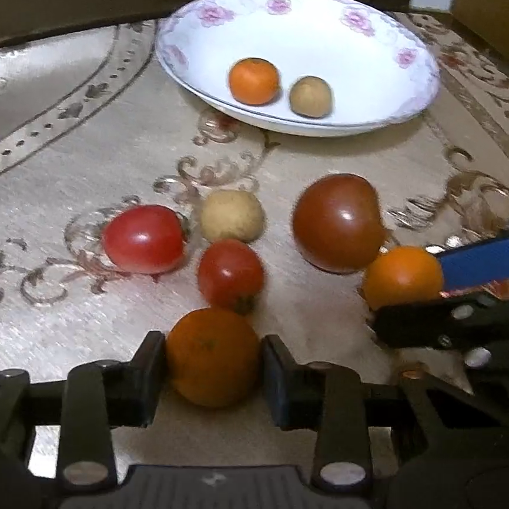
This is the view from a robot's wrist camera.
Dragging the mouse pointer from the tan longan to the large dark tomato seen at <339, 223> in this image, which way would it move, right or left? Right.
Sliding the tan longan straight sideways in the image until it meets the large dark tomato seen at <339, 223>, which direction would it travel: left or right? Right.
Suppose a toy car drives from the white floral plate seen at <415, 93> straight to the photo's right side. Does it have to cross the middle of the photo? No.
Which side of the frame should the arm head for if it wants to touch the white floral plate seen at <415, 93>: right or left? Right.
